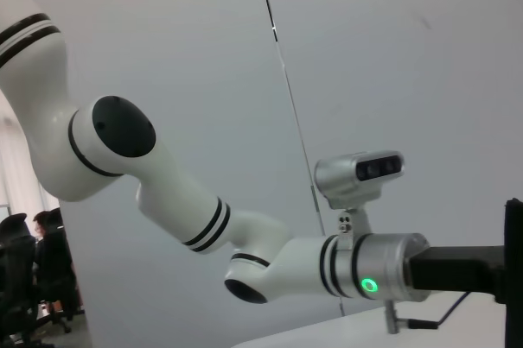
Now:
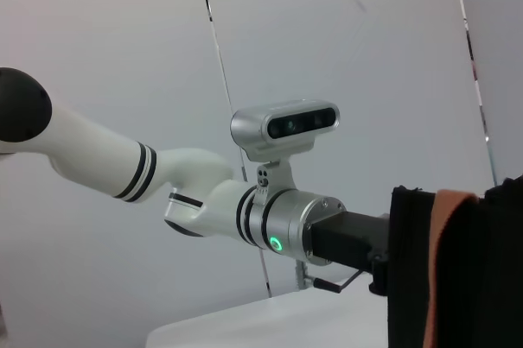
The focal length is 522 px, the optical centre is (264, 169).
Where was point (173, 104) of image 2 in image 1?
[243, 127]
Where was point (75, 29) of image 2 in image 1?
[151, 61]
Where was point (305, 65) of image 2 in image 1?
[371, 83]
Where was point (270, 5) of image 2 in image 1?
[334, 27]
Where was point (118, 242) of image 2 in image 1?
[194, 261]
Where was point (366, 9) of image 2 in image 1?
[432, 25]
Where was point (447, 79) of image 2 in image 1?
[519, 92]
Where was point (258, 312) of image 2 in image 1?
[332, 330]
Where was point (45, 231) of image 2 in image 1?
[127, 251]
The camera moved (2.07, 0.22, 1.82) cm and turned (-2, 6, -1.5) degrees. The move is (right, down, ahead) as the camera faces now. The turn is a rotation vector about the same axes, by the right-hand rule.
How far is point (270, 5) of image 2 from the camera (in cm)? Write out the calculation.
Match in image 1: (334, 27)
Lens distortion: small
Without the rotation = (334, 27) rotated by (2, -6, 1.5) degrees = (283, 10)
Parallax in x = 283 - 270 = 13 px
Pixels from centre = 283 - 264 = 19 px
Depth = (focal length × move right - pixels from centre × move ahead) / parallax = (522 × 2.07 - 19 × 1.82) / 13 = (1080.54 - 34.58) / 13 = 1045.96 / 13 = 80.5 cm
